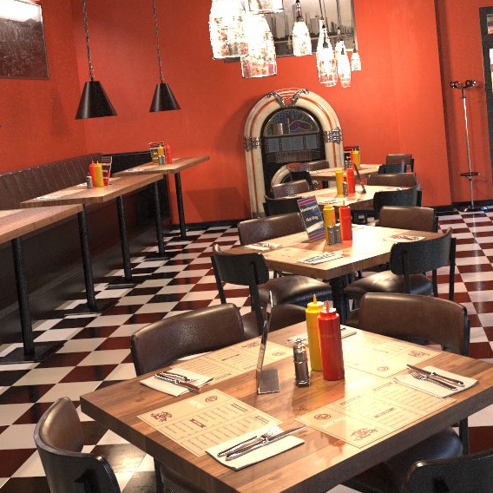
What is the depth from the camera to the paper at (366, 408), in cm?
208.3
